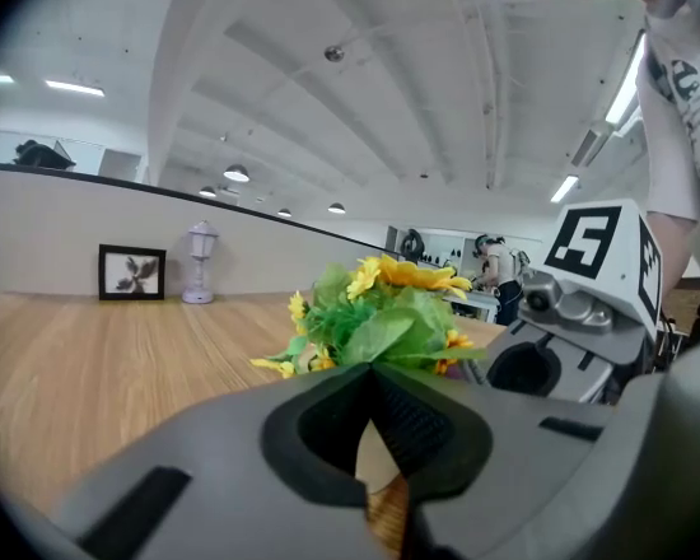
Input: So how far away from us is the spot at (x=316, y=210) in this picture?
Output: Roughly 244.2 in.
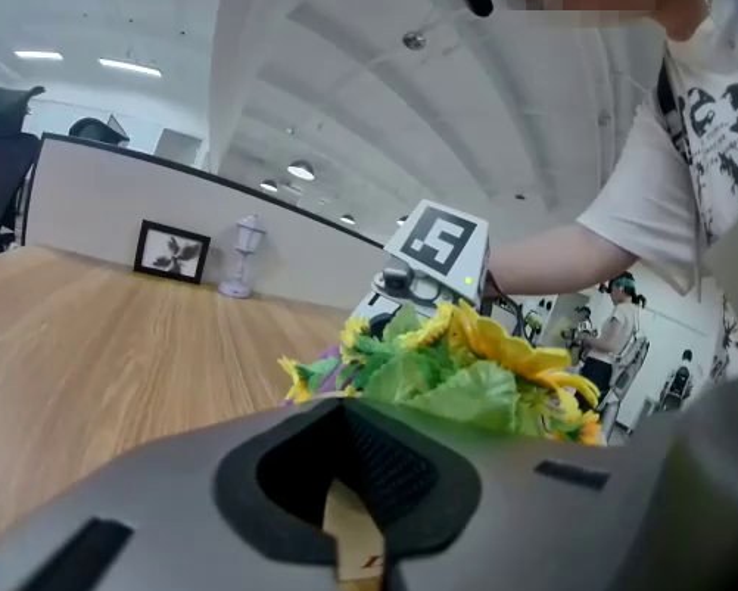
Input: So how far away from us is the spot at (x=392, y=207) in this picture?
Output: Roughly 250.8 in.
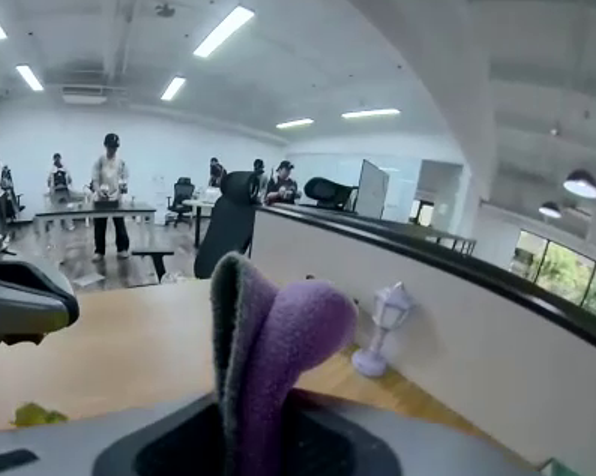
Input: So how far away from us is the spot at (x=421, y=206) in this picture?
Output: Roughly 174.8 in.
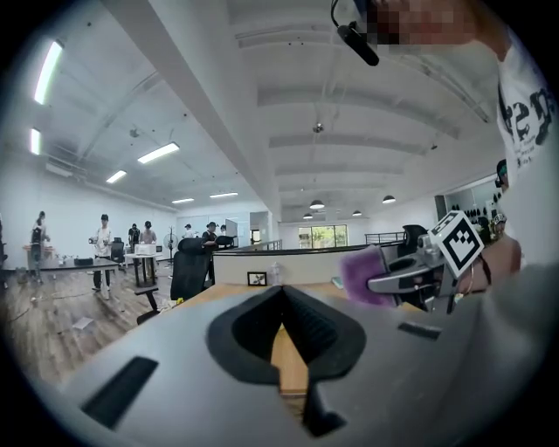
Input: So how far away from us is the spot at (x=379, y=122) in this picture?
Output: Roughly 88.4 in.
